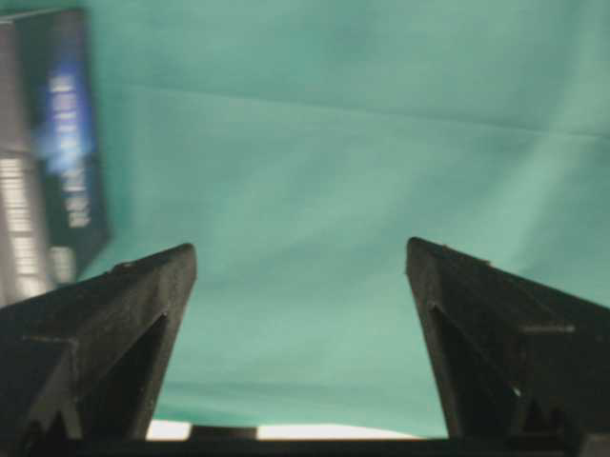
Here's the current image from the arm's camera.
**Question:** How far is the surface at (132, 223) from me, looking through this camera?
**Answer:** In this image, the depth of the surface at (132, 223) is roughly 391 mm.

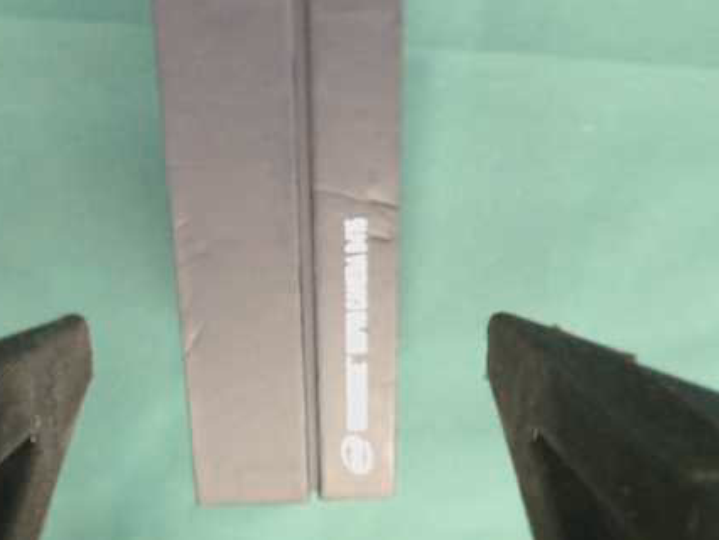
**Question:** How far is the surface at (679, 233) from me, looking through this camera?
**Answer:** In this image, the depth of the surface at (679, 233) is roughly 365 mm.

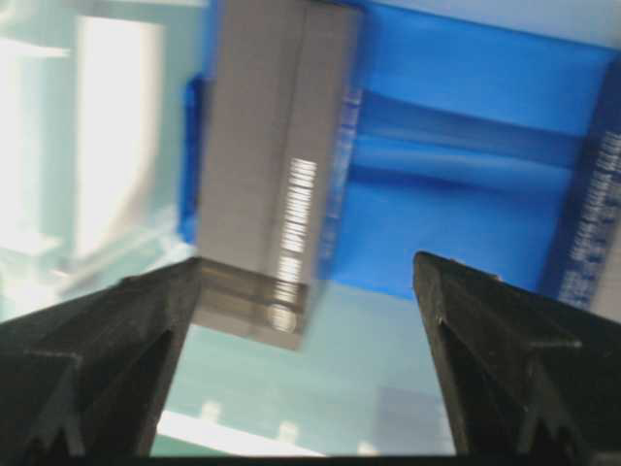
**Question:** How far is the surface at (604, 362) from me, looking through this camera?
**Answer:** In this image, the depth of the surface at (604, 362) is roughly 85 mm.

